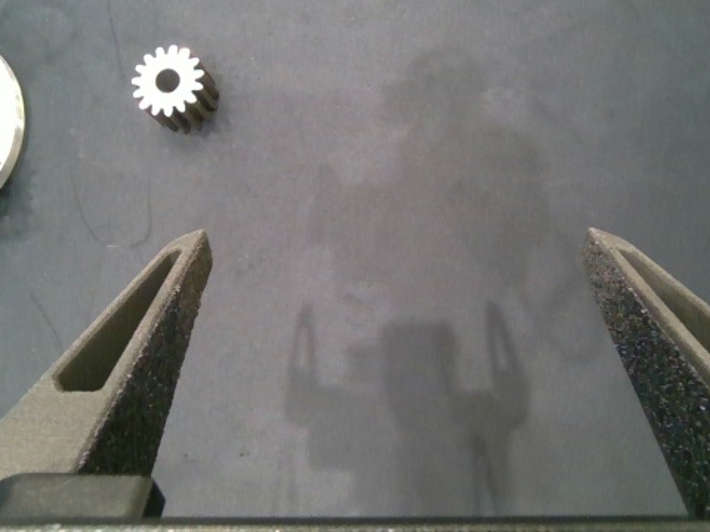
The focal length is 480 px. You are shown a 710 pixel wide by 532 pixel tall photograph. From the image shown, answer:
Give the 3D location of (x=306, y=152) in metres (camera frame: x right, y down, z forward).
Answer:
(-0.029, -0.067, 0.286)

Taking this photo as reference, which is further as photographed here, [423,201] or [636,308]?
[423,201]

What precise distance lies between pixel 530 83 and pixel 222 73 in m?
0.185

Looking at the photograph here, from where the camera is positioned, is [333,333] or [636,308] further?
[333,333]

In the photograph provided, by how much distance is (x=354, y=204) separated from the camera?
0.921ft

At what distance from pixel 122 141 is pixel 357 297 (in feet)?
0.575

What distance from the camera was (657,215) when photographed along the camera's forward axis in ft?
0.879

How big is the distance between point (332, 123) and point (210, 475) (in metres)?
0.215

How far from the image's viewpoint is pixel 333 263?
0.912ft

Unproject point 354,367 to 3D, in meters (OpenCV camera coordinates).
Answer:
(0.000, 0.057, 0.271)

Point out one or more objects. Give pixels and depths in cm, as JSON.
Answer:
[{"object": "smaller gear", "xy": [172, 86], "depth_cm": 27.9}]

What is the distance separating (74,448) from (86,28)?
1.068ft

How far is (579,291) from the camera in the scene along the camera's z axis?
0.267 m

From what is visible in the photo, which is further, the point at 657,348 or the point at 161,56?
the point at 161,56

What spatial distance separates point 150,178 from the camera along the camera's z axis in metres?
0.291

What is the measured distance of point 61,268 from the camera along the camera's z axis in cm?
28.9

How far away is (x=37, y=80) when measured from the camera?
11.95 inches

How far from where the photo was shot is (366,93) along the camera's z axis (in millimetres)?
287
